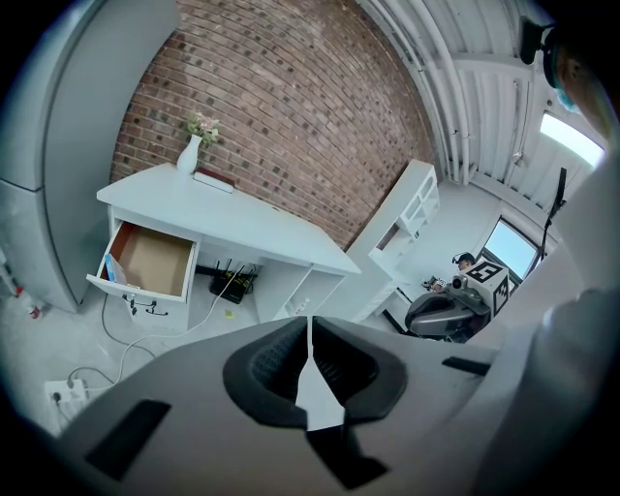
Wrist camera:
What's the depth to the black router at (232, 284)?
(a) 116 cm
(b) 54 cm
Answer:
(a)
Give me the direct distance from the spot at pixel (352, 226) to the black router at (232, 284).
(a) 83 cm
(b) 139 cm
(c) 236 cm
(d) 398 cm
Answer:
(b)
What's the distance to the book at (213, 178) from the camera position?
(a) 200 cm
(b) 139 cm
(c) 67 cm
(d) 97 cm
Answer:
(c)
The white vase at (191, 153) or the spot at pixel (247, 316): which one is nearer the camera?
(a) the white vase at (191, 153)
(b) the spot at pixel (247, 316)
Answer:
(a)
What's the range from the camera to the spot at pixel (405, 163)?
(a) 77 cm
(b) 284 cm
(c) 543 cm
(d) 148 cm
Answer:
(d)
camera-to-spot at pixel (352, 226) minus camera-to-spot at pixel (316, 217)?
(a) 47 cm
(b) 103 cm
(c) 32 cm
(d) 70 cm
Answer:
(c)
